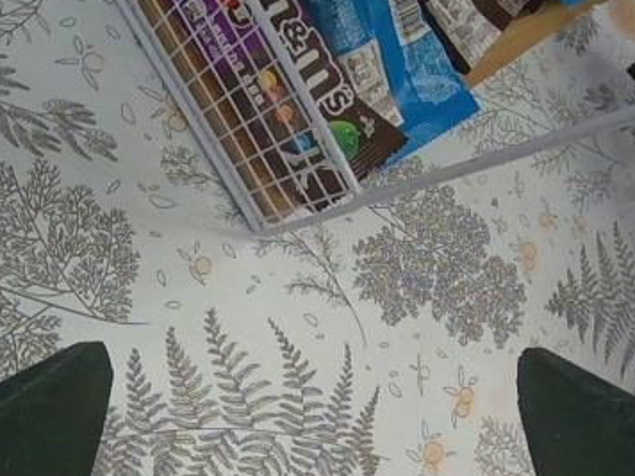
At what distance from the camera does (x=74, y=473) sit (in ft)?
0.423

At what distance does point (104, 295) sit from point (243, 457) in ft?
0.303

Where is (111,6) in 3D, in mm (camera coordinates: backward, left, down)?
(-295, 85, -96)

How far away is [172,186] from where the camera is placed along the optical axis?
0.299 m

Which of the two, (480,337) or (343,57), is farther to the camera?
(480,337)

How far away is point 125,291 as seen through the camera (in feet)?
0.929

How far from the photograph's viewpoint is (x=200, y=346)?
29.7 cm

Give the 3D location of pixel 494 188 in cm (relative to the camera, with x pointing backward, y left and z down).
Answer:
(-39.9, -10.1, -2.8)

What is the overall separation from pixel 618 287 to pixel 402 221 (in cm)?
17.7

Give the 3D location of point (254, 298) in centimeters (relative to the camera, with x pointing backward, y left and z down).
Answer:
(-31.2, 2.8, 2.7)

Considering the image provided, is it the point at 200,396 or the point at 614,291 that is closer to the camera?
the point at 200,396

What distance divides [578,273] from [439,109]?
0.506 feet

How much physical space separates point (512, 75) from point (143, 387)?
0.278 m

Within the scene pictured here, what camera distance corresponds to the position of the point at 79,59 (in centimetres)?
28.5

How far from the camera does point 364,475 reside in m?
0.331

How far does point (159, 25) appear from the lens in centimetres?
29.0

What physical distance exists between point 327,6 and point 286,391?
0.567 feet

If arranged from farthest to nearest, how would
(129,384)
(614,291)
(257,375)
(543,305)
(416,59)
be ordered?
(614,291), (543,305), (416,59), (257,375), (129,384)

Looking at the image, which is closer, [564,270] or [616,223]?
[564,270]

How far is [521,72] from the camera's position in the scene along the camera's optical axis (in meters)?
0.421

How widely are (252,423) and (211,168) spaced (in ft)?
0.372

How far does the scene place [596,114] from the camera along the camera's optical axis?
1.492 ft

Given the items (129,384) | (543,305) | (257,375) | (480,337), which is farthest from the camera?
(543,305)
